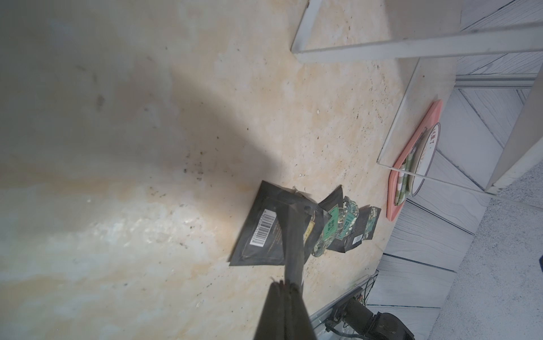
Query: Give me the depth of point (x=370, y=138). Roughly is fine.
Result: The depth is 12 in.
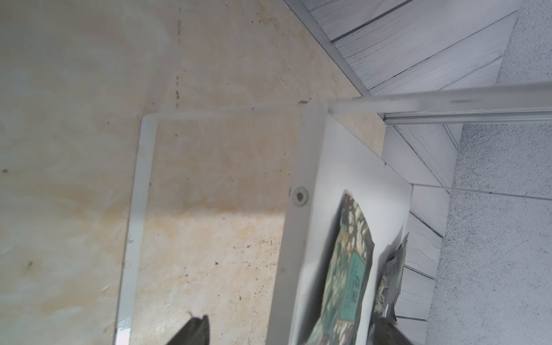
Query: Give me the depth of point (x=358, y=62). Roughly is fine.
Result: The depth is 20 in.
